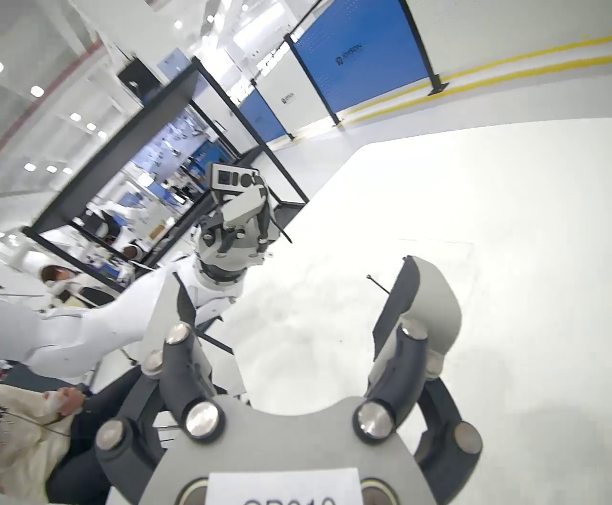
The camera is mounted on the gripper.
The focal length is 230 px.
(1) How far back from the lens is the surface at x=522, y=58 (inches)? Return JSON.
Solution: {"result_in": 42.3}
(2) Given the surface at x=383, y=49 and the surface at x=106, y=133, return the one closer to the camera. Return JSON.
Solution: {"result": "surface at x=383, y=49"}
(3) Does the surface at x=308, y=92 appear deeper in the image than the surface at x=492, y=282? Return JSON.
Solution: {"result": true}
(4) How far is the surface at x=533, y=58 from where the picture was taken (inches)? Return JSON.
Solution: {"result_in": 41.1}
